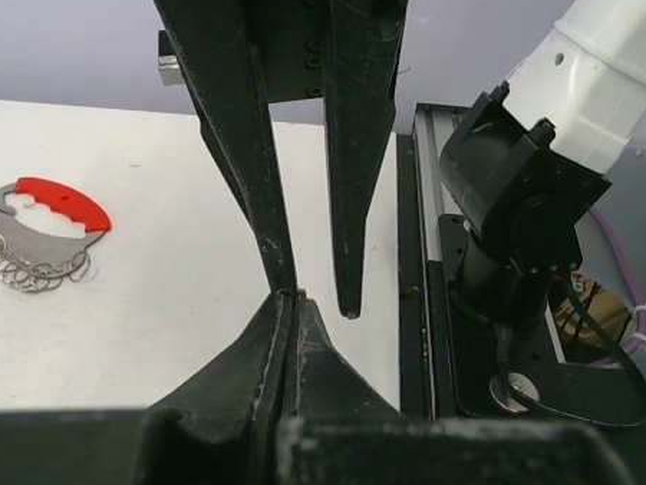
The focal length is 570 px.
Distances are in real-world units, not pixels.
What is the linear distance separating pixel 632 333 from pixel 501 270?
0.410 feet

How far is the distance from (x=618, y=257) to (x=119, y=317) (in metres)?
0.393

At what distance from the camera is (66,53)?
25.00 inches

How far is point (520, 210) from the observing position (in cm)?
30.7

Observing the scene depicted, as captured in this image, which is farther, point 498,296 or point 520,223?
point 498,296

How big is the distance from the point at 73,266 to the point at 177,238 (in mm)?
81

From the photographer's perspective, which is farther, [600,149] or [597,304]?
[597,304]

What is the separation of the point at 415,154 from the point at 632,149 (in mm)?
235

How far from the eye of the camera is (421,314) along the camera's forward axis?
412 millimetres

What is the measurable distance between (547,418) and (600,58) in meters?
0.205

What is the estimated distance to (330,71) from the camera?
13.1 centimetres

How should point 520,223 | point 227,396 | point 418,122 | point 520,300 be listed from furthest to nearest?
point 418,122 > point 520,300 > point 520,223 > point 227,396

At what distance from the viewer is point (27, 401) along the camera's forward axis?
33.5cm

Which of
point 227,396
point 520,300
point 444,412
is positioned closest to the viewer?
point 227,396

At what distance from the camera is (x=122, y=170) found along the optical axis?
525 millimetres

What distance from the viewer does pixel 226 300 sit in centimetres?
40.7

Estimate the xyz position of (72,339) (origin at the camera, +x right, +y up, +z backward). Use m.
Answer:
(-0.168, -0.065, -0.373)

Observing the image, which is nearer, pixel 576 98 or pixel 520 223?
pixel 576 98

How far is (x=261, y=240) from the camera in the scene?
14.9 centimetres

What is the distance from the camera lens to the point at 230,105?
0.135m

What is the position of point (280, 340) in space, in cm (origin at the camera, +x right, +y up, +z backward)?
(-0.8, -1.9, -10.9)

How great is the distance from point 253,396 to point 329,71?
80mm

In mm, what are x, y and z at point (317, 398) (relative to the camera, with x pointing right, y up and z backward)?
(-1, -23, -82)
